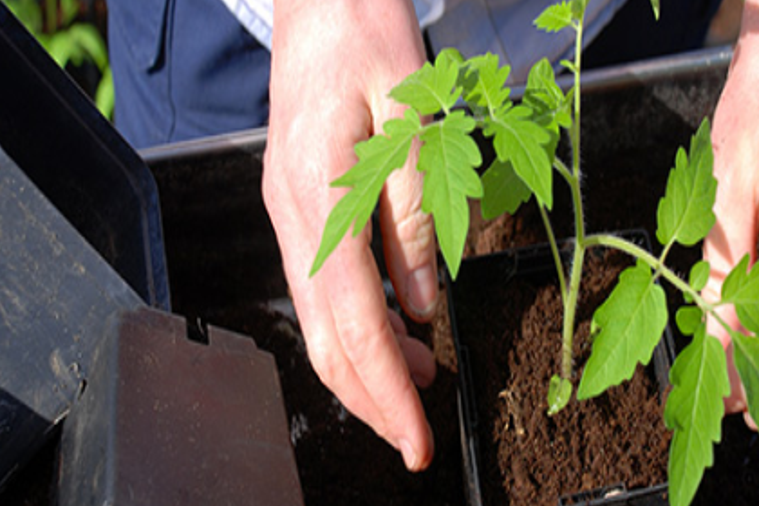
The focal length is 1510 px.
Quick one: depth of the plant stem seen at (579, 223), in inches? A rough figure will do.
~23 inches

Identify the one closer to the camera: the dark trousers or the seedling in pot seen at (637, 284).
The seedling in pot

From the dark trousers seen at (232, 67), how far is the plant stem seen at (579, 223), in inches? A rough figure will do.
~10 inches

